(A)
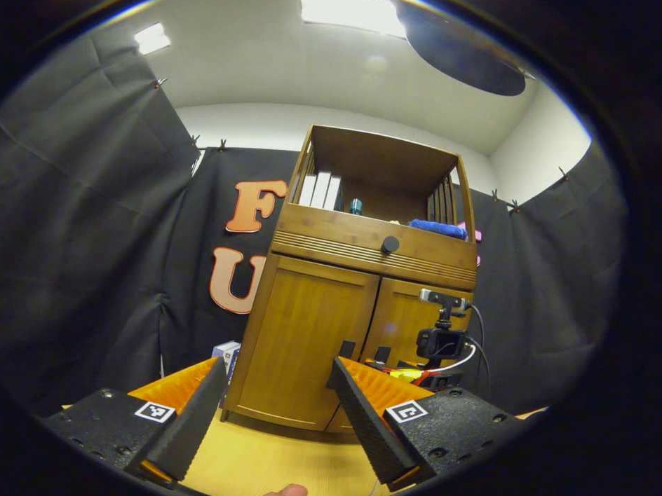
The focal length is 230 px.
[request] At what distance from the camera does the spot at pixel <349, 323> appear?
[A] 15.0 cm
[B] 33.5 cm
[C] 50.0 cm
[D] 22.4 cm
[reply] C
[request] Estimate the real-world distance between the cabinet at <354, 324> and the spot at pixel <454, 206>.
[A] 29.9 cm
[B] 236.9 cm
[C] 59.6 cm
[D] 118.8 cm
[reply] C
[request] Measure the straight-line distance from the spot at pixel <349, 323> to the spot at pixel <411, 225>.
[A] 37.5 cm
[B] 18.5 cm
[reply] A
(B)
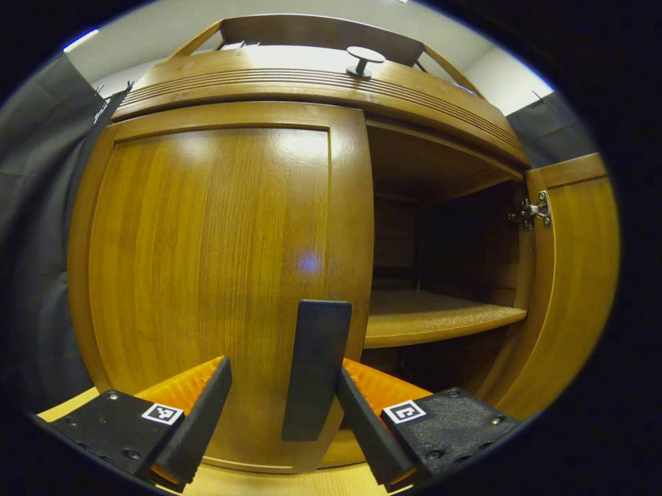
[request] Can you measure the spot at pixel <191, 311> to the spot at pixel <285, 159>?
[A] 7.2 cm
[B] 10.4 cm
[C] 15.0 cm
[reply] C
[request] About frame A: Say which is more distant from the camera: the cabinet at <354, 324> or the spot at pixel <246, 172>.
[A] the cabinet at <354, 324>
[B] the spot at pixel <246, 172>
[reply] B
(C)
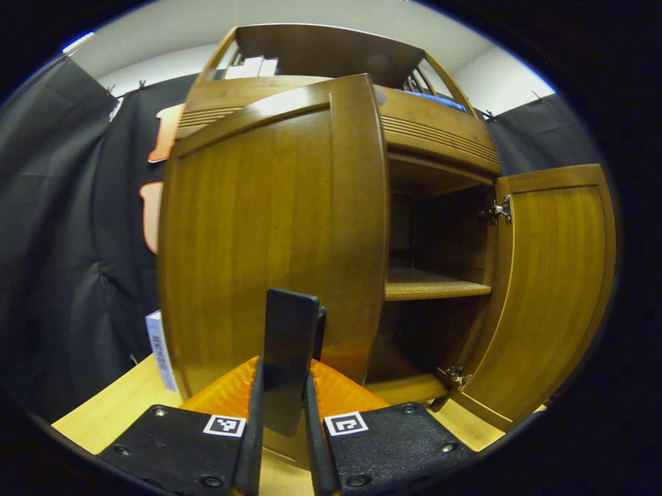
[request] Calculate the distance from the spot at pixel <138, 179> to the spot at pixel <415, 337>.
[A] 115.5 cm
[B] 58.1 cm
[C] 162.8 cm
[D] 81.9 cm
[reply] A
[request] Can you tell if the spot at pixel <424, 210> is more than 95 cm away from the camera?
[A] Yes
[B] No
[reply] B
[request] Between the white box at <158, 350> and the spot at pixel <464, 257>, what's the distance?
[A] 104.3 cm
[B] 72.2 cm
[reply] B
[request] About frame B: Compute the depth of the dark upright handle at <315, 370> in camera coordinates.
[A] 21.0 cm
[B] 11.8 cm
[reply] B
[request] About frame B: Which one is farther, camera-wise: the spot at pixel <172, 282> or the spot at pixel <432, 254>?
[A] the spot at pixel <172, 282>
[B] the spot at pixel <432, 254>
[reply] B
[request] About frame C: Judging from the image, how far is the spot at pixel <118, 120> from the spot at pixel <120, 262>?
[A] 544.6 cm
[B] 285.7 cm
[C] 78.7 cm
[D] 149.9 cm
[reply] C
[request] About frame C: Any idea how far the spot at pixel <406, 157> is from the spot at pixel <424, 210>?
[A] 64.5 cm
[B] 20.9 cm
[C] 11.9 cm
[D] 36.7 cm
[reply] D
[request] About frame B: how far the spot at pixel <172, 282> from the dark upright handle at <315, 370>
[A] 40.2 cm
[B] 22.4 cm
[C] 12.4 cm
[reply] C
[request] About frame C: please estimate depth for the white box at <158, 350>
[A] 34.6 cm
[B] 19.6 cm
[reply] A
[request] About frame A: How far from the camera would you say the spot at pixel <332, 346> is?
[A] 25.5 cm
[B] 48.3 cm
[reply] B
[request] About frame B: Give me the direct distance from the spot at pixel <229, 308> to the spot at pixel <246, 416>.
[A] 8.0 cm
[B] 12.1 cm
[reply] B
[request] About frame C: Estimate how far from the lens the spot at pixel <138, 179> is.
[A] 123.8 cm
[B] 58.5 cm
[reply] B
